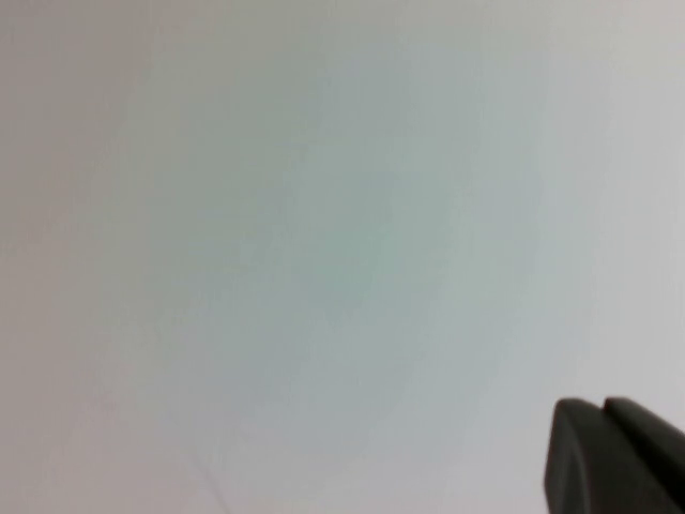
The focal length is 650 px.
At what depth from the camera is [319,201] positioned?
55.8 cm

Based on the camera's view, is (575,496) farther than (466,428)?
No

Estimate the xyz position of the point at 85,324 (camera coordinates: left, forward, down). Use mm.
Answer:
(233, 597, 49)

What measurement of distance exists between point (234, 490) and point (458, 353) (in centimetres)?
23.9

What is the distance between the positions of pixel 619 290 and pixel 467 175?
0.17 meters

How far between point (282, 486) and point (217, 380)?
11.4 centimetres

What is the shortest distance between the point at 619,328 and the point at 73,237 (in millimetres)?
488

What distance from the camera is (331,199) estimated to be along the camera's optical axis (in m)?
0.56

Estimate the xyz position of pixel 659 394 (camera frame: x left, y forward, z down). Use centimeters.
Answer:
(-28.2, 57.8, 10.9)

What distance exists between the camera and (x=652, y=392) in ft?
1.90

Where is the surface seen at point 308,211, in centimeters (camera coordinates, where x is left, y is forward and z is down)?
(2.7, 55.9, -5.1)

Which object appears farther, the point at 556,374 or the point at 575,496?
the point at 556,374

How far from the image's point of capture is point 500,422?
0.59 meters

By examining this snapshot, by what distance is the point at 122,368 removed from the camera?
1.970 ft

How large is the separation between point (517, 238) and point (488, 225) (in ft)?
0.09

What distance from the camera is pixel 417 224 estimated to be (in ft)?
1.84

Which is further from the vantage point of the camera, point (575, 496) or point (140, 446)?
point (140, 446)

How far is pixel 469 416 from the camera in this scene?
593mm

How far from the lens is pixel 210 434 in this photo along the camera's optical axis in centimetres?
59.9

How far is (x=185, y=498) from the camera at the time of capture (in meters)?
0.59

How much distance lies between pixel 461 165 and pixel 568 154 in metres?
0.09
